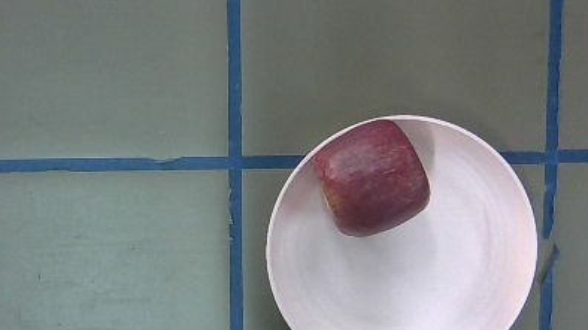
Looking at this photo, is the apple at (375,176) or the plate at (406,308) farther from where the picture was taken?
the plate
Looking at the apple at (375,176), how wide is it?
approximately 66 mm
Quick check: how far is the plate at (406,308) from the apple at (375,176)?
approximately 133 mm
